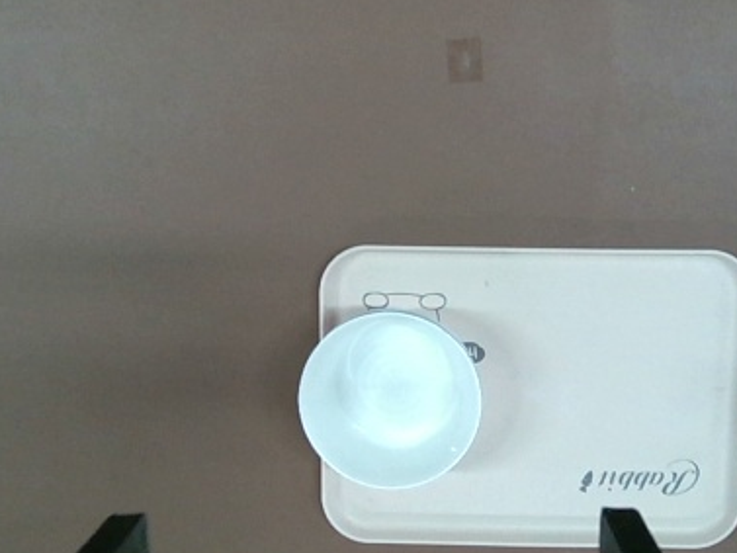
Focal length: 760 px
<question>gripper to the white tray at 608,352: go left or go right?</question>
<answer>Hmm, right.</answer>
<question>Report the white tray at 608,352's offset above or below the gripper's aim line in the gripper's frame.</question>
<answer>Go 52 mm down.</answer>
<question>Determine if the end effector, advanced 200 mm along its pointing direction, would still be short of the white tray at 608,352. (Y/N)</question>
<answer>Y</answer>
